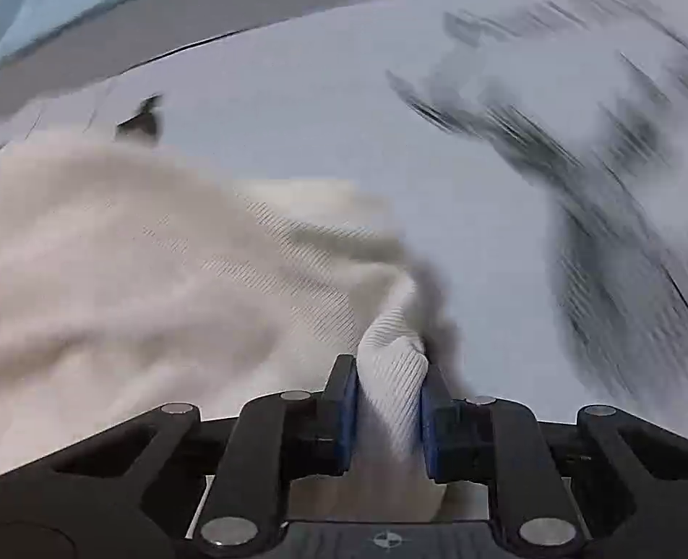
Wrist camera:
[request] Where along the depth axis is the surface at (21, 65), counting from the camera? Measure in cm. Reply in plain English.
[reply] The estimated depth of the surface at (21, 65) from the camera is 55.7 centimetres.
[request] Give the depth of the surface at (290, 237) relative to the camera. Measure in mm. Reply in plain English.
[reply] The surface at (290, 237) lies at roughly 148 millimetres from the camera.
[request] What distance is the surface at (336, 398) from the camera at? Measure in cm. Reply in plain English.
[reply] The estimated depth of the surface at (336, 398) from the camera is 10.3 centimetres.
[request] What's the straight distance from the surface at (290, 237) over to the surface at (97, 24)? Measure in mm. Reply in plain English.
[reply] The direct distance between the surface at (290, 237) and the surface at (97, 24) works out to 523 millimetres.
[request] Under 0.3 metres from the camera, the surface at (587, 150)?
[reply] yes
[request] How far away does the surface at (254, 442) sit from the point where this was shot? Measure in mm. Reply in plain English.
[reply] The surface at (254, 442) is at a depth of 82 millimetres.
